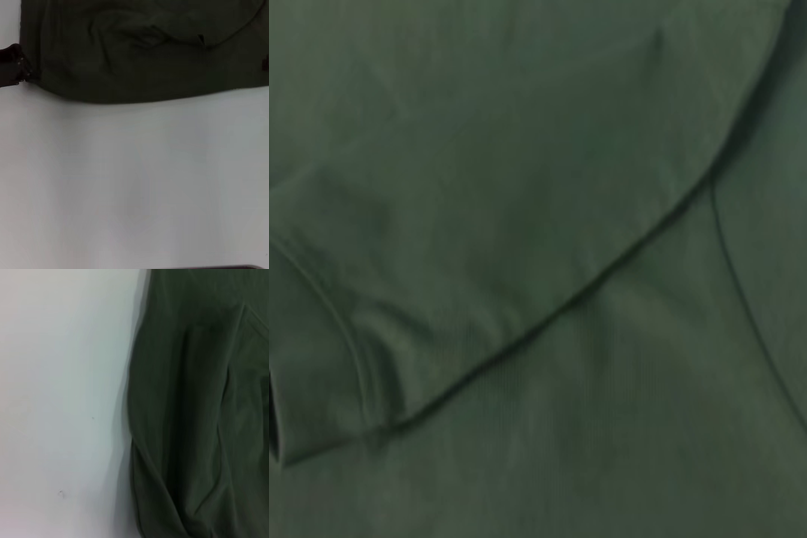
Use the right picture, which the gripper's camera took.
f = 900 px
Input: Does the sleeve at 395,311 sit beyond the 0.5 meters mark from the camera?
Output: no
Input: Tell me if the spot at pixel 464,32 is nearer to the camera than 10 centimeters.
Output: no
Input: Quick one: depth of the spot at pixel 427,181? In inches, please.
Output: I'd estimate 10.9 inches.
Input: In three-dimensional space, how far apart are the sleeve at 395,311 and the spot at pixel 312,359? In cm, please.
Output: Around 2.5 centimeters.
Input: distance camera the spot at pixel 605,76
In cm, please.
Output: That's 26.6 centimeters.
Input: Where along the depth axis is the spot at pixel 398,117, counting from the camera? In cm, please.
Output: Maybe 30.5 centimeters.
